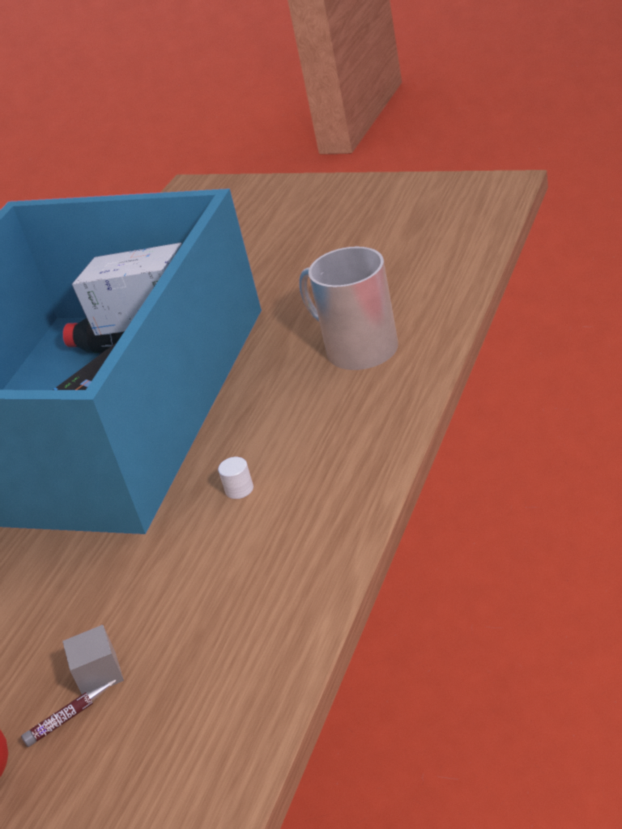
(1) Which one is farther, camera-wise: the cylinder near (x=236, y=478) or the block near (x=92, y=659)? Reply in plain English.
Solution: The cylinder is further.
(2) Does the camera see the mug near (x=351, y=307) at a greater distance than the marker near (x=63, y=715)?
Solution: Yep.
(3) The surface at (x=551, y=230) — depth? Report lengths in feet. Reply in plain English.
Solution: I'd say 9 feet.
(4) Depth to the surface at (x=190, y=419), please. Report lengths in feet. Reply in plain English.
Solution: The camera is 4 feet from the surface at (x=190, y=419).
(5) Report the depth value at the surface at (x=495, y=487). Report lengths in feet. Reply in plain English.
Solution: Roughly 7 feet.
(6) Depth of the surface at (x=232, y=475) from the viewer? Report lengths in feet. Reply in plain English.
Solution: The depth is 4 feet.
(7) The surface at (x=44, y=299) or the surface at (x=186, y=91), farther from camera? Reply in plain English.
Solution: It would be the surface at (x=186, y=91).
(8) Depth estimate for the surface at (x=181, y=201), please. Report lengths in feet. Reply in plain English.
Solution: Estimated at 4 feet.
